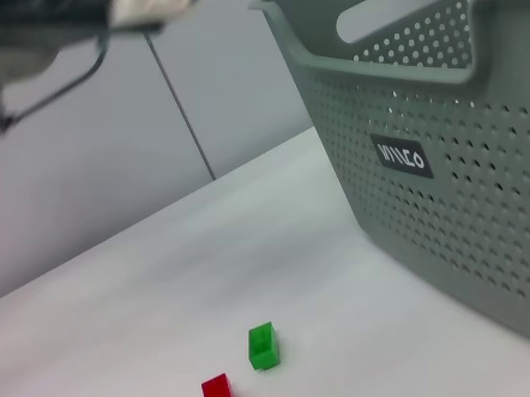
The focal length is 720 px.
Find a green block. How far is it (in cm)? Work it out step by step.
Pixel: (264, 346)
Edge pixels: (261, 325), (266, 369)
Apparent size = sqrt((266 - 261)**2 + (369 - 325)**2) = 44 px
Real size ~ 2.9 cm
Distance from the camera = focal length * real size / apparent size = 720 * 2.9 / 44 = 47.5 cm
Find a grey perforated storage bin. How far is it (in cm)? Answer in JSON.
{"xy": [497, 130], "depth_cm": 30.6}
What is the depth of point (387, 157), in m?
0.413
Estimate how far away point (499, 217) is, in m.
0.336
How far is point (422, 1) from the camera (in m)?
0.902
